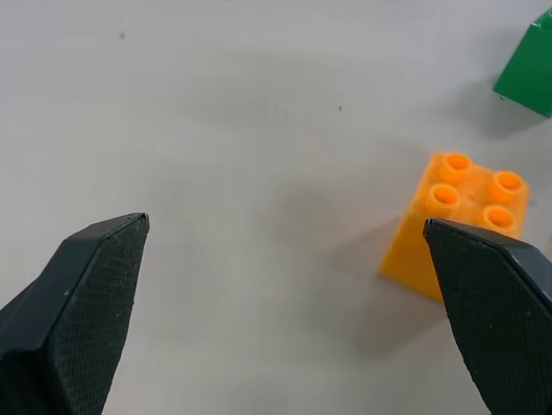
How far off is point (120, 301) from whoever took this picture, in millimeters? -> 81 mm
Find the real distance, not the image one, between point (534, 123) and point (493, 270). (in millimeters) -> 157 mm
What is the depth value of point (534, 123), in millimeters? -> 198 mm
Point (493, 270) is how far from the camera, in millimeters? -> 76 mm
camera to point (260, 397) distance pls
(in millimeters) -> 115 mm
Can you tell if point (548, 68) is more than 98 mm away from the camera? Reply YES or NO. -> YES
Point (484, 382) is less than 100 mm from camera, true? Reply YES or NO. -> YES
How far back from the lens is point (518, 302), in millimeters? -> 69 mm
